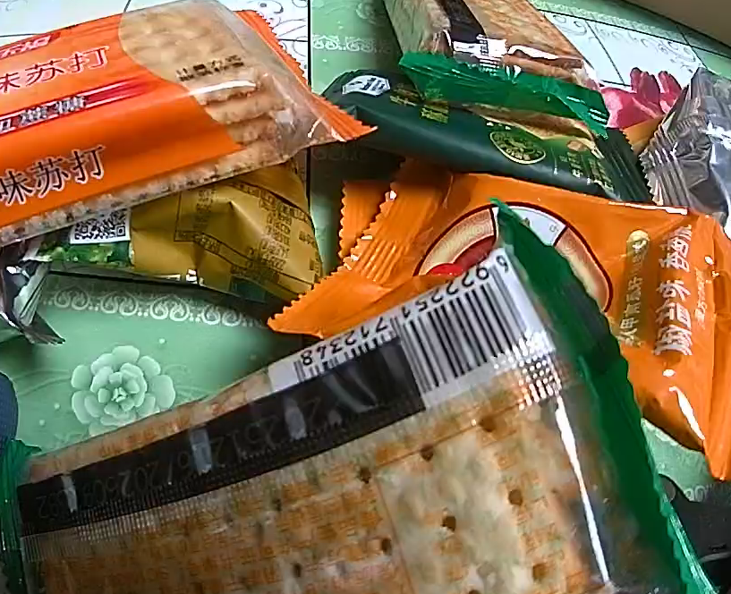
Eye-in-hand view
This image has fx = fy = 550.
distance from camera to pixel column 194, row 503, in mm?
71
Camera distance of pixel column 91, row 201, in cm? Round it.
8
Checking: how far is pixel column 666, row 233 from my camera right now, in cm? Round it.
11
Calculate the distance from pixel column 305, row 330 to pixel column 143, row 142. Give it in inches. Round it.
2
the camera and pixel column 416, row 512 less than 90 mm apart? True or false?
True
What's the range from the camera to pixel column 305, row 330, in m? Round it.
0.10
